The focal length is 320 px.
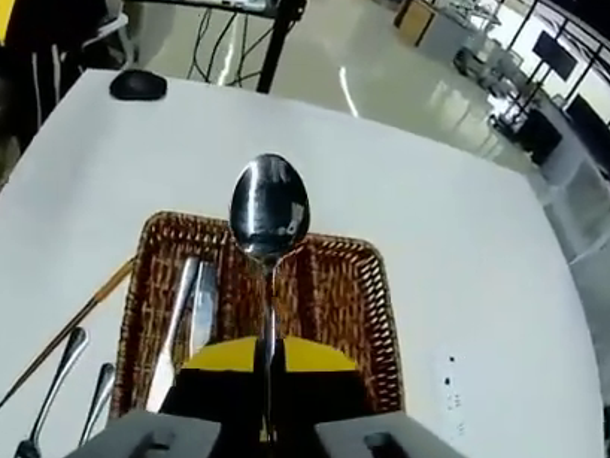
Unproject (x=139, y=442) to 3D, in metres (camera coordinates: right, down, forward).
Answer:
(-0.034, 0.049, 0.050)

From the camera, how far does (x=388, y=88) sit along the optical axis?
9.586 feet

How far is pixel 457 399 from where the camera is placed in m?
0.34

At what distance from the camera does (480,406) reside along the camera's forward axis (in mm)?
338

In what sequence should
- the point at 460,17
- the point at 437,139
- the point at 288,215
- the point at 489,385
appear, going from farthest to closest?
the point at 460,17 > the point at 437,139 > the point at 489,385 > the point at 288,215

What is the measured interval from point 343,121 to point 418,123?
2.50 meters

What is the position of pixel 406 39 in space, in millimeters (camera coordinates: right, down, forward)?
(1817, -3101, 4403)

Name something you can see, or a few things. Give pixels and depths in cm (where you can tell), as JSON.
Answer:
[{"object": "basket", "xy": [382, 331], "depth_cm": 31.7}, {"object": "fork", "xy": [30, 451]}]

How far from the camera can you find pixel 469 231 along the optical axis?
527mm

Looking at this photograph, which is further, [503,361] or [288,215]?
[503,361]

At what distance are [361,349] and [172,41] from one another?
266.8 centimetres

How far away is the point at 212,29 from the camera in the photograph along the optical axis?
2.43 metres

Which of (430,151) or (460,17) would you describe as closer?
(430,151)

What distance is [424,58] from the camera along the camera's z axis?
4.16 metres

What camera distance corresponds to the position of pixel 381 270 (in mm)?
343

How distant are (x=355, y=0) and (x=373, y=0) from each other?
60.4cm

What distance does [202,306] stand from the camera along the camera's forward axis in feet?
0.96

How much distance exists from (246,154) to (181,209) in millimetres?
137
